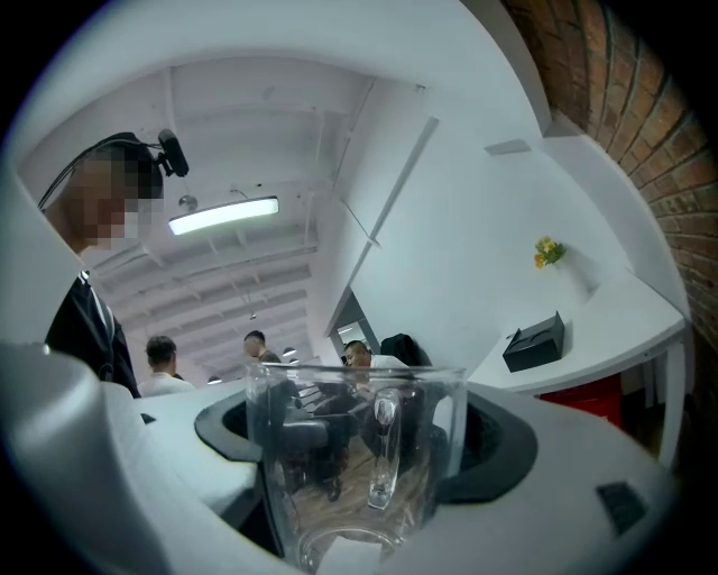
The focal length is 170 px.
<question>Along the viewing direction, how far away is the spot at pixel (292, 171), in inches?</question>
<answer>66.8 in</answer>
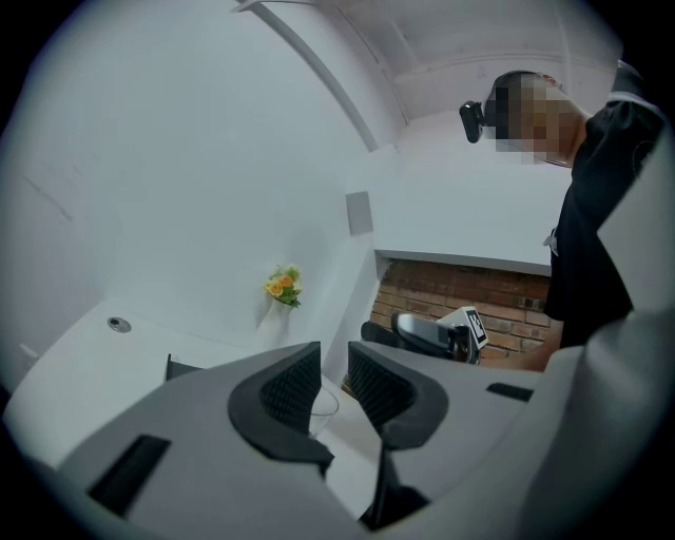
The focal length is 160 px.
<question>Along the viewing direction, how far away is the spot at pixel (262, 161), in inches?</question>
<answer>18.9 in</answer>
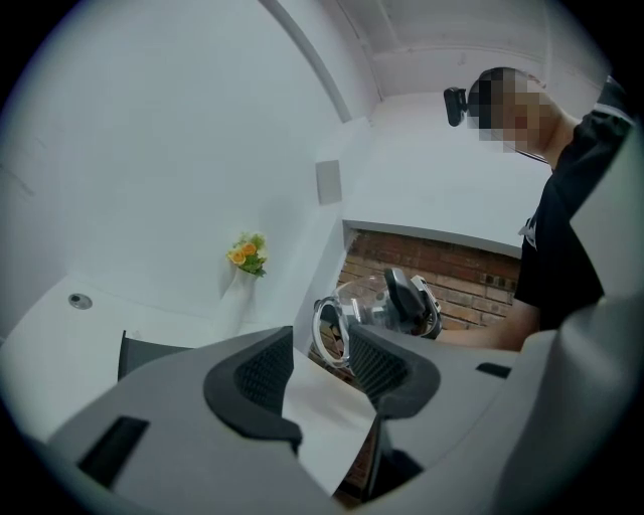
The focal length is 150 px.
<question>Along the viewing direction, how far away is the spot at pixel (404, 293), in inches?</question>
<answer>5.6 in</answer>
